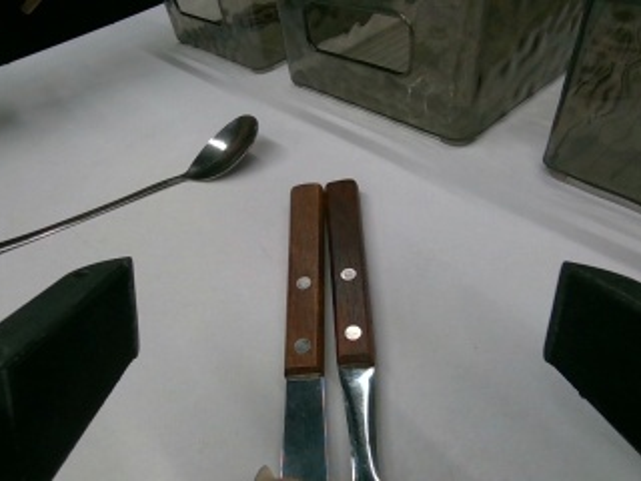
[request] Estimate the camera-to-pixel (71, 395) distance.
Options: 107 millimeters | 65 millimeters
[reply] 65 millimeters
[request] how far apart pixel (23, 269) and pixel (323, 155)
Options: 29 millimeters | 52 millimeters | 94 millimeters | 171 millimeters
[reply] 171 millimeters
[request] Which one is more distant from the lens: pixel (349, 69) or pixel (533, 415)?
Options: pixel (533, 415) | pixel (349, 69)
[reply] pixel (349, 69)
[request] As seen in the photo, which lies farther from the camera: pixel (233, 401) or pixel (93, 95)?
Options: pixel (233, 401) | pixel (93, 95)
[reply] pixel (93, 95)
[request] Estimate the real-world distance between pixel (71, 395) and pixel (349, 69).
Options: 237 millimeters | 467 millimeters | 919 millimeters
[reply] 237 millimeters
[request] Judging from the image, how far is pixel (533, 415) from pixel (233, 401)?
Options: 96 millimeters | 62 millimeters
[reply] 96 millimeters
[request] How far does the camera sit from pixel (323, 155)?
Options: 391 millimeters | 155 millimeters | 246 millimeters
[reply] 246 millimeters
